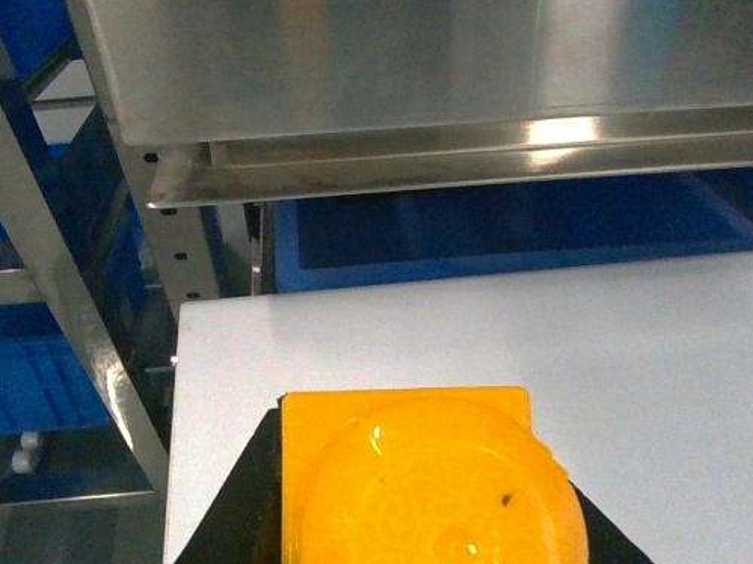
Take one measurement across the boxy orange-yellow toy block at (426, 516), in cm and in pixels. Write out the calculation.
Real size ≈ 3.3 cm
Edges: (283, 517), (583, 515)
Apparent size = sqrt((583 - 283)^2 + (517 - 515)^2) = 300 px
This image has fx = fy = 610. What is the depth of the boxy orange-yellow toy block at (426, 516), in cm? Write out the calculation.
Depth = focal length * real size / apparent size = 610 * 3.3 / 300 = 6.7 cm
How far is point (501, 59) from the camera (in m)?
0.24
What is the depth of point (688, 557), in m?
0.25
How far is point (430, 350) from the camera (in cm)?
31.8
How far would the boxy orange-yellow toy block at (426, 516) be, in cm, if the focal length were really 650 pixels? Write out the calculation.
Depth = focal length * real size / apparent size = 650 * 3.3 / 300 = 7.2 cm
